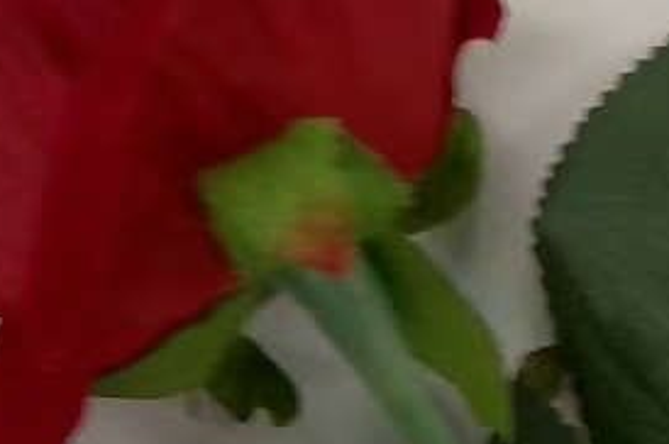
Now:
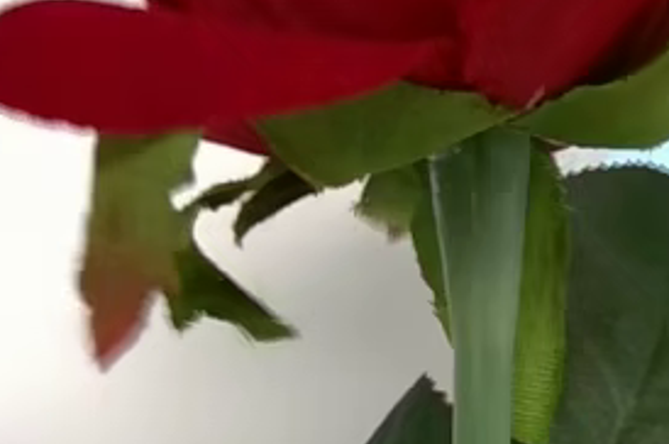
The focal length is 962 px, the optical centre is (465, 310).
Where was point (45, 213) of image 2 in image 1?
hidden
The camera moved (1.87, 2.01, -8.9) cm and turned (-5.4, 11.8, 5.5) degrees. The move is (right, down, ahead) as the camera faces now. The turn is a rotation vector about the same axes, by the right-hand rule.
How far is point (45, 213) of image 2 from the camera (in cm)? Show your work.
Same point in image 1: hidden, so can't triangulate
Depth ≈ 20.5 cm
